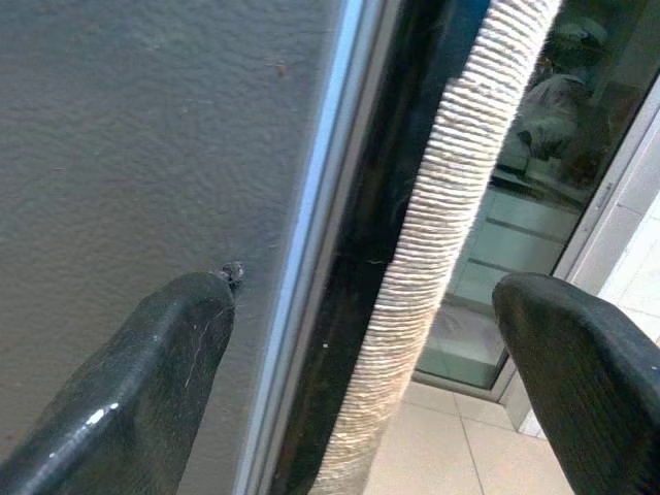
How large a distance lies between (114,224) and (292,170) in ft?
0.160

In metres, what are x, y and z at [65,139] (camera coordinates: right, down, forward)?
(-0.065, -0.027, 0.099)

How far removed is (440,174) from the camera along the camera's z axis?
9.2cm

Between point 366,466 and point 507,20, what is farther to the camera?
point 366,466

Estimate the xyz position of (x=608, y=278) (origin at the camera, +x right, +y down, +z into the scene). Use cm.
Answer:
(65.0, 6.4, 101.7)

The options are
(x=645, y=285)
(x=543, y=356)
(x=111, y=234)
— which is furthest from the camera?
(x=645, y=285)

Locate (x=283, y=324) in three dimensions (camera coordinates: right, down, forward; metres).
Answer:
(-0.015, 0.020, 0.118)

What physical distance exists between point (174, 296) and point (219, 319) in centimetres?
1.3

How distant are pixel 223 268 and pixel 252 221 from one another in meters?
0.015

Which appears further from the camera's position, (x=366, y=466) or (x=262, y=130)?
(x=366, y=466)

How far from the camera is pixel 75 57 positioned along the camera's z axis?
9.2cm

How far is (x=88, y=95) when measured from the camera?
9.4cm

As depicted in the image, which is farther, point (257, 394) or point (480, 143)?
point (257, 394)

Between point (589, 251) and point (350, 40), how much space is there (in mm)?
1160

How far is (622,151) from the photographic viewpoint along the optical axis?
100.0cm

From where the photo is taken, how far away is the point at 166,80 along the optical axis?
93 mm

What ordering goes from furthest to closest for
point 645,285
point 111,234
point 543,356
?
1. point 645,285
2. point 111,234
3. point 543,356

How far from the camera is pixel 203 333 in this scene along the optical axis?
78mm

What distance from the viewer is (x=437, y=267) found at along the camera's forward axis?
10.4cm

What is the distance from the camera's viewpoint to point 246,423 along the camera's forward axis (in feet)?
0.486

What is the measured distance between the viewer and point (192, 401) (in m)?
0.075
